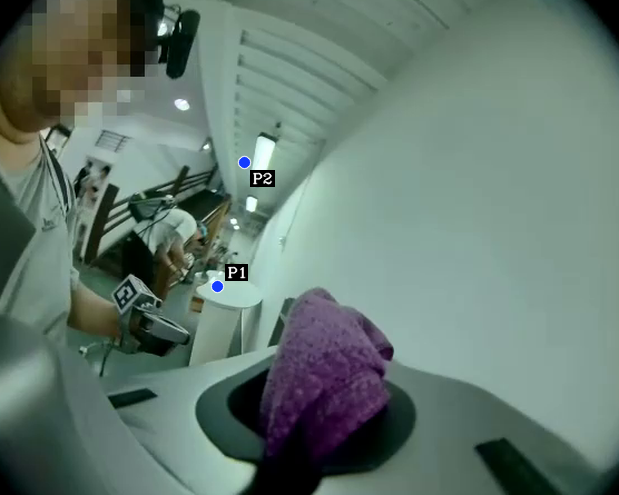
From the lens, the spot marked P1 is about 4.2 feet away.
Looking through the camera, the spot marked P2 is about 8.6 feet away.
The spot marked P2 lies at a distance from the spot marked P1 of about 7.5 feet.
